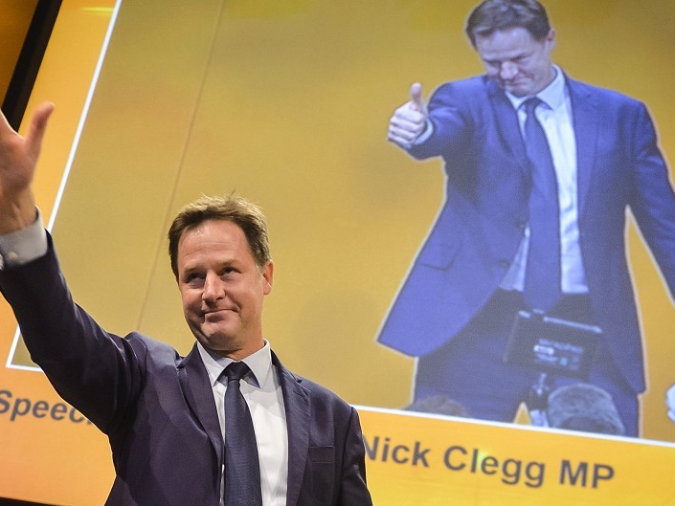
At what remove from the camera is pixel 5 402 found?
2.59 metres

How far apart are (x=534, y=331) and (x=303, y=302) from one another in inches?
27.3

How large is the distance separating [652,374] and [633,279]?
0.29 metres

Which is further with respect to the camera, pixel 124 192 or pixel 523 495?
pixel 124 192

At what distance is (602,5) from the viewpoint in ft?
9.89

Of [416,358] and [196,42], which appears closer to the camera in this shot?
[416,358]

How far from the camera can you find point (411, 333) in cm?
259

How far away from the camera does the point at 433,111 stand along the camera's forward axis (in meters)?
2.88

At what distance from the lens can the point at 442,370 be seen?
8.35 feet

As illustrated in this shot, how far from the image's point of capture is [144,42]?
3091 millimetres

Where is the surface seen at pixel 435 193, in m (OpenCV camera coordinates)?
(0.31, -0.19, 2.76)

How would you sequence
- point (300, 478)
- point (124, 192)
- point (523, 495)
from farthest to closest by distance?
1. point (124, 192)
2. point (523, 495)
3. point (300, 478)

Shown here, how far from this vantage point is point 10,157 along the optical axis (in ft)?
3.97

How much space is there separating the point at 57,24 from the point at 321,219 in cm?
129

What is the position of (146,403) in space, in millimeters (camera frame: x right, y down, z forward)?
(-337, 265, 1522)

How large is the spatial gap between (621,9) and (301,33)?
3.64ft

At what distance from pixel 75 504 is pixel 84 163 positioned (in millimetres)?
1113

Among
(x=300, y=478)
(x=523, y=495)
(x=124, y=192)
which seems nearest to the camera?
(x=300, y=478)

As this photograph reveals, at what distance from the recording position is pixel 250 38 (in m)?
3.08

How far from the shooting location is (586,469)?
2.42m

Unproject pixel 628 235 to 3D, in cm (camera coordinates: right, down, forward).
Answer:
(89, -5, 267)

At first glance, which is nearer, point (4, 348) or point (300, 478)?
point (300, 478)

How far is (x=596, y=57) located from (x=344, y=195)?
98 cm
